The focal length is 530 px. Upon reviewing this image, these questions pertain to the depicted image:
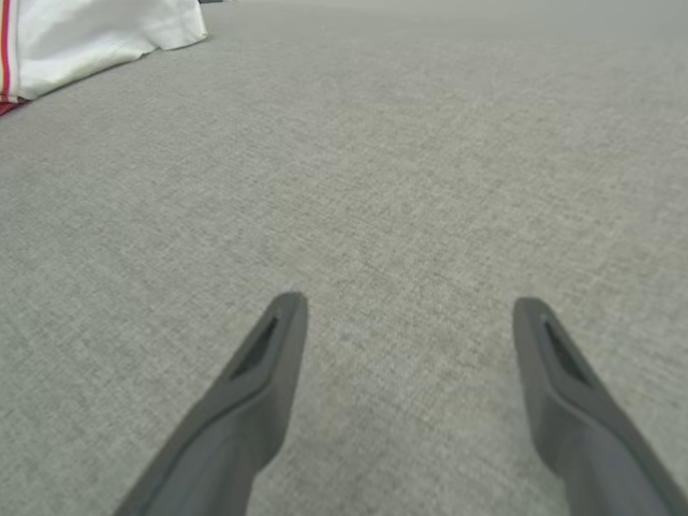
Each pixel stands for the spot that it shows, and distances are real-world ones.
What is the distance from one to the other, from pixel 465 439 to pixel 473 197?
8.6 cm

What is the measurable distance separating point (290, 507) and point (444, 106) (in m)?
0.174

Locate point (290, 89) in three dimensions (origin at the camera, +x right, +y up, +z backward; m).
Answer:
(-0.026, 0.084, -0.272)

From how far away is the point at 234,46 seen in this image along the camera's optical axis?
363mm

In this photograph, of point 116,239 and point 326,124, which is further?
point 326,124

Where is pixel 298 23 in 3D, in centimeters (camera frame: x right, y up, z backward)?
(-3.2, 17.1, -39.6)

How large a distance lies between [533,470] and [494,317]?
0.134 ft

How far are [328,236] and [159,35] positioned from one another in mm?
281

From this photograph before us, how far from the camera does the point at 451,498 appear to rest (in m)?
0.097

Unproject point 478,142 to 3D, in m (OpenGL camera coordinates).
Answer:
(0.050, 0.044, -0.194)

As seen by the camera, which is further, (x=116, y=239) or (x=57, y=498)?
(x=116, y=239)

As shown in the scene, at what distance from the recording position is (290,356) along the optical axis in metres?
0.096

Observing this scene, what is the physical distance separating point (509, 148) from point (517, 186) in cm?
2.5

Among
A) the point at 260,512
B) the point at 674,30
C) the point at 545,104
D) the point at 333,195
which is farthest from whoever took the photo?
the point at 674,30

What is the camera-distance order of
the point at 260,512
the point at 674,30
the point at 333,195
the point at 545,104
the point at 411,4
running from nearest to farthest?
the point at 260,512 < the point at 333,195 < the point at 545,104 < the point at 674,30 < the point at 411,4

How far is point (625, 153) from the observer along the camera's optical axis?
6.63 inches

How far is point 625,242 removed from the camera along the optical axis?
0.446 feet

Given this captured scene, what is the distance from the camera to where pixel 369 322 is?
0.136 metres

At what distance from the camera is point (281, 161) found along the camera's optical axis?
0.698 ft

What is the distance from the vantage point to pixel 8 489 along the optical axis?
0.129 meters

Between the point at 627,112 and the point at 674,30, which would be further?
the point at 674,30

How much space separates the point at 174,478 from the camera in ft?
0.235

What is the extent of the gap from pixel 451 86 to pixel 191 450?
0.209 m
